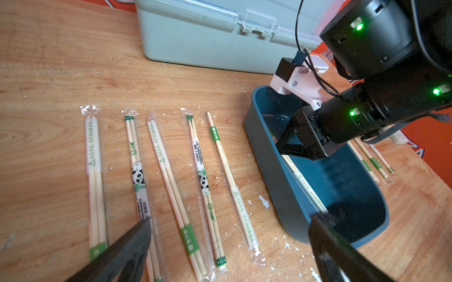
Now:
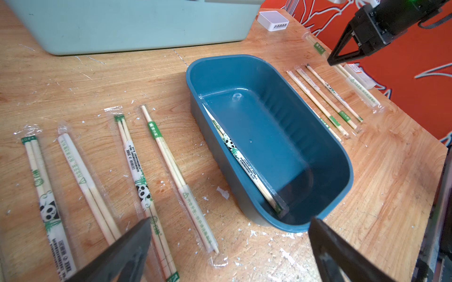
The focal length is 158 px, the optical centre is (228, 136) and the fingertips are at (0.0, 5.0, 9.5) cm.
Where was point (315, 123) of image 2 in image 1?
[353, 161]
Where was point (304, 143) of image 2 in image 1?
[340, 177]
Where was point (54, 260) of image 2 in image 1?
[138, 215]
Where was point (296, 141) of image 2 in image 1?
[330, 174]
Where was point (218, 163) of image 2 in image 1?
[262, 175]
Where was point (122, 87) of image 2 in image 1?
[193, 94]
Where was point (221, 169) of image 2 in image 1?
[265, 180]
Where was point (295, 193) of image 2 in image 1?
[331, 218]
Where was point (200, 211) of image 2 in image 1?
[246, 211]
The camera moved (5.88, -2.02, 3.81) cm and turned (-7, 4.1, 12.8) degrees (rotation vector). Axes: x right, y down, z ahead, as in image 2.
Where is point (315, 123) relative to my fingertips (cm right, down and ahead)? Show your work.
In image 1: (353, 161)
Lens distortion: small
Without the rotation = (353, 161) rotated by (7, -4.1, -12.8) degrees = (336, 115)
Shift in x = 336 - 315 = 21 px
Pixels from centre = 336 - 228 = 108 px
Depth = (focal length * move right - pixels from centre * move ahead) / shift = (158 * 5.88 - 108 * 3.81) / 21 = (929.04 - 411.48) / 21 = 517.56 / 21 = 24.6 cm
Right of the camera = (x - centre x) * depth / focal length = (315 - 228) * 24.6 / 158 = 13.5 cm
Down from the camera = (y - centre y) * depth / focal length = (123 - 136) * 24.6 / 158 = -2.0 cm
From the fingertips = (right, down, depth) - fingertips = (13.5, -2.0, 24.6) - (0.0, 5.0, 9.5) = (13.5, -7.0, 15.1) cm
Is that point where the fingertips would close? no
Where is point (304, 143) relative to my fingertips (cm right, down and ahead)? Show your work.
In image 1: (340, 177)
Lens distortion: small
Without the rotation = (340, 177) rotated by (7, -4.1, -12.8) degrees = (326, 133)
Shift in x = 326 - 304 = 22 px
Pixels from centre = 326 - 228 = 98 px
Depth = (focal length * move right - pixels from centre * move ahead) / shift = (158 * 5.88 - 98 * 3.81) / 22 = (929.04 - 373.38) / 22 = 555.66 / 22 = 25.3 cm
Right of the camera = (x - centre x) * depth / focal length = (304 - 228) * 25.3 / 158 = 12.2 cm
Down from the camera = (y - centre y) * depth / focal length = (143 - 136) * 25.3 / 158 = 1.1 cm
From the fingertips = (right, down, depth) - fingertips = (12.2, 1.1, 25.3) - (0.0, 5.0, 9.5) = (12.2, -3.9, 15.8) cm
Is that point where the fingertips would close? no
